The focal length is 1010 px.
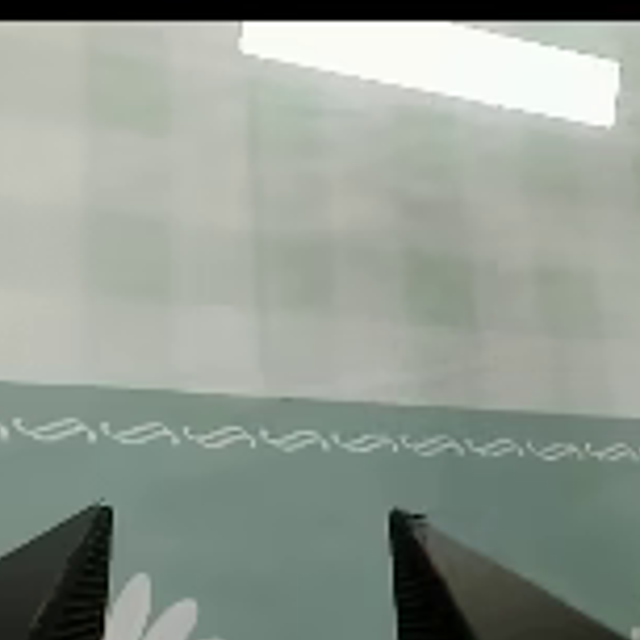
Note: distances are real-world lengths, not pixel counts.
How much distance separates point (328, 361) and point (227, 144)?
110mm

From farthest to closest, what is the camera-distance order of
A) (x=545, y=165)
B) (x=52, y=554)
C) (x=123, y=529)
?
(x=545, y=165) > (x=123, y=529) > (x=52, y=554)

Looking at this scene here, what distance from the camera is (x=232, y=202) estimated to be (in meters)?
0.455

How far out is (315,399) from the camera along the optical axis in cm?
44.1

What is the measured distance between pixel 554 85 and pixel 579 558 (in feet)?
0.842

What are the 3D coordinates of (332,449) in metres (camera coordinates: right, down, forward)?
(0.005, 0.057, 0.436)

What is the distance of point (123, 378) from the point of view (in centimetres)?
40.6

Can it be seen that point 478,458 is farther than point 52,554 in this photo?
Yes

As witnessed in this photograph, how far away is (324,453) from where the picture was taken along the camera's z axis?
434mm

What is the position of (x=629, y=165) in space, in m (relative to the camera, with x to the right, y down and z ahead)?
(0.170, -0.085, 0.569)

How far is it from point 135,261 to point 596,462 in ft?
0.796

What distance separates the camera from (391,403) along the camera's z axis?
0.457 metres

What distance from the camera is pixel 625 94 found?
586 mm

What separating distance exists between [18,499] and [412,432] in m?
0.178

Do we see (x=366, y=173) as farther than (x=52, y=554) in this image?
Yes

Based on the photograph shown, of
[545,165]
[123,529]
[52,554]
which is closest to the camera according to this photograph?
[52,554]

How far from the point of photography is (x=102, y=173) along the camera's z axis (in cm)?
43.3

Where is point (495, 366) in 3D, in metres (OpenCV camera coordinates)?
(0.084, 0.022, 0.488)

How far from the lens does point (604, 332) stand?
52.4 cm

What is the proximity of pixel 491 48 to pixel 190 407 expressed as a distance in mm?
271

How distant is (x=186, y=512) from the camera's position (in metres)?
0.398

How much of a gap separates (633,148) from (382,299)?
19.6 centimetres
